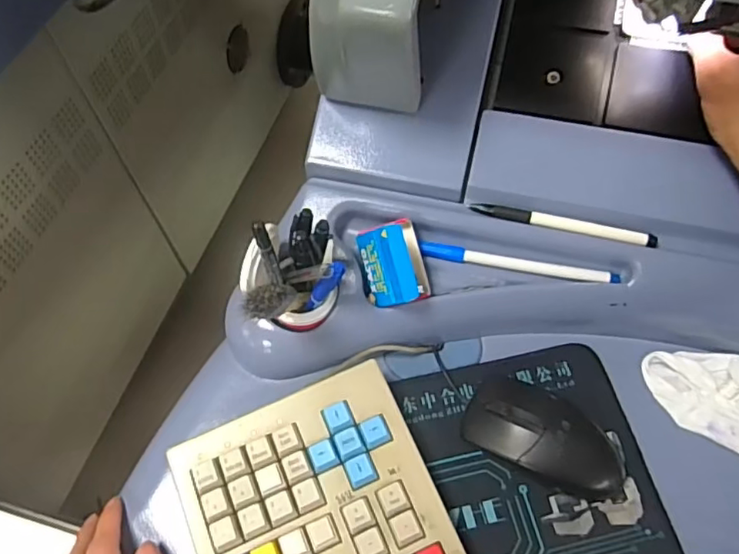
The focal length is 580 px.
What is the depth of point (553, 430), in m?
0.387
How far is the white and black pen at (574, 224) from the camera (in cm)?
42.2
